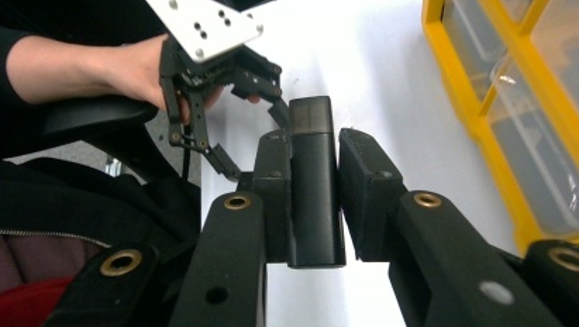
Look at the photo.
[INFO] the small black rectangular block at column 314, row 183 distance from lens: 4 inches.
[INFO] viewer distance to the surface at column 447, row 105: 12 inches.
[INFO] farther one between the surface at column 386, row 216 and the surface at column 502, row 157: The surface at column 502, row 157.
[INFO] foreground pick, the surface at column 464, row 255 vs the surface at column 106, row 188: The surface at column 464, row 255.
[INFO] greater camera distance (the surface at column 450, row 234, the surface at column 57, row 189): The surface at column 57, row 189.
